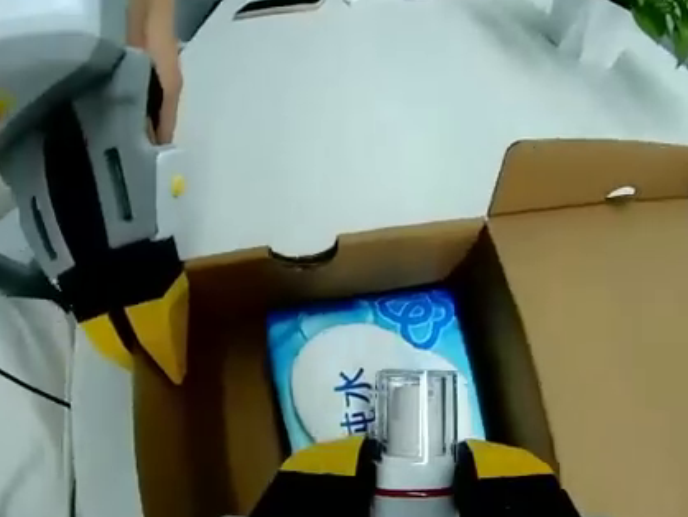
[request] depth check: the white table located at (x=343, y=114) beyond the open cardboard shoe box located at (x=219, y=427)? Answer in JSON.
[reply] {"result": true}
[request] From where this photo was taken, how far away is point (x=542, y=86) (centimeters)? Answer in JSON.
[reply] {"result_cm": 34.3}
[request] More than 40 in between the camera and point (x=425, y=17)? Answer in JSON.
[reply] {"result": false}
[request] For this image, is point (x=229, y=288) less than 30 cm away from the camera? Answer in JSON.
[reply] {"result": true}
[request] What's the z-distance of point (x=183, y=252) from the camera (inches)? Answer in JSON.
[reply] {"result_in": 10.0}
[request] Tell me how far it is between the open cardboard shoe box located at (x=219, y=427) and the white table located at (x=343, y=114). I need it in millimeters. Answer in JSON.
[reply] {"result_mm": 283}
